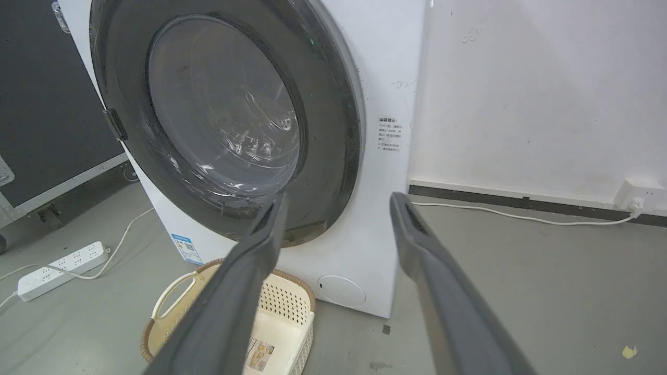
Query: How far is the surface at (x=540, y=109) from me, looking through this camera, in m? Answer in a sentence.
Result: In this image, the depth of the surface at (x=540, y=109) is roughly 0.731 meters.
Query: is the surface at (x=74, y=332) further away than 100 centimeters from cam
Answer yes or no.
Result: No
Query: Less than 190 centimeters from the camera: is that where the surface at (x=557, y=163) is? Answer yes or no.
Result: Yes
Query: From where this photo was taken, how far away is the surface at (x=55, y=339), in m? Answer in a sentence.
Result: The surface at (x=55, y=339) has a depth from the camera of 0.612 meters.
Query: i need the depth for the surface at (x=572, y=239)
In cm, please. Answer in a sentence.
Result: The distance from the camera to the surface at (x=572, y=239) is 79.4 centimeters.
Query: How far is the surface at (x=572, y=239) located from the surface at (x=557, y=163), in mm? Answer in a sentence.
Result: The surface at (x=572, y=239) and the surface at (x=557, y=163) sit about 248 millimeters from each other.
